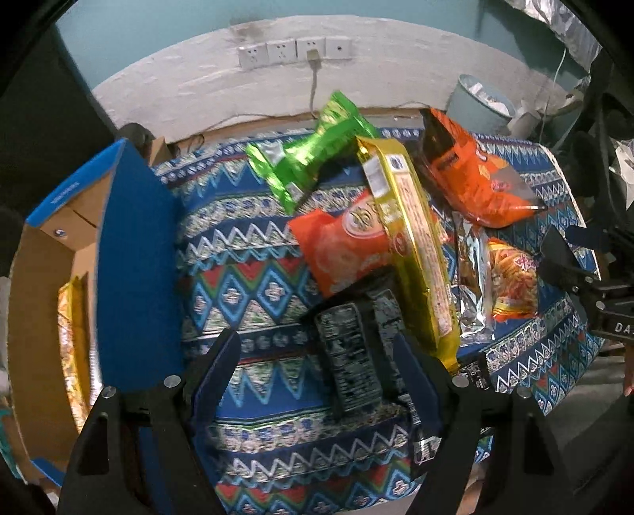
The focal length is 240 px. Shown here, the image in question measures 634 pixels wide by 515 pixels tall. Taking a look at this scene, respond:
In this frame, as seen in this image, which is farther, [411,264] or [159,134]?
[159,134]

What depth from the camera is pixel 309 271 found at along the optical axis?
217 mm

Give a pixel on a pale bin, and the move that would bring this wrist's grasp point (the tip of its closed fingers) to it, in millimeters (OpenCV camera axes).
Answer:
(482, 105), offset (510, -529, 358)

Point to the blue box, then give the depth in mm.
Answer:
(135, 254), 150 mm

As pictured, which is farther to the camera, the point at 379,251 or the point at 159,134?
the point at 159,134

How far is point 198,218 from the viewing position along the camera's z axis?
22.6 cm

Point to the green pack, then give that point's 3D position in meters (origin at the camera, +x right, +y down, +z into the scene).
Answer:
(312, 154), at (-0.002, -0.098, 0.197)

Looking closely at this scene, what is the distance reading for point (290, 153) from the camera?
197 mm

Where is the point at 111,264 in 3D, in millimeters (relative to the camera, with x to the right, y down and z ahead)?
(-133, -2, 118)

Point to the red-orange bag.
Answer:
[340,245]

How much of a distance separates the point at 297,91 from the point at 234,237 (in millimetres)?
718

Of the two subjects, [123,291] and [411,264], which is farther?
[411,264]

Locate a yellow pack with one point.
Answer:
(73,332)

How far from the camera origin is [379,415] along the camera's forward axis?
0.585 feet

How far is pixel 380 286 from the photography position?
0.185 m

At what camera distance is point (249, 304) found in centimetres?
19.6

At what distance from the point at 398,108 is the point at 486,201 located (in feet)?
2.681

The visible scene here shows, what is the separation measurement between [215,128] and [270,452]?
93.5cm

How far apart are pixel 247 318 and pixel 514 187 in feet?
0.935

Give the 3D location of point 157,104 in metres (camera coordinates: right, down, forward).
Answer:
(-0.522, -0.538, 0.542)

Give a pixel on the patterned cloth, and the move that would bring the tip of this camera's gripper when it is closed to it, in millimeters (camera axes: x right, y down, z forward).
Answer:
[253,254], offset (-55, -46, 81)

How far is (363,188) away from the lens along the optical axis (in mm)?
251

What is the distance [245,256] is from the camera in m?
0.209
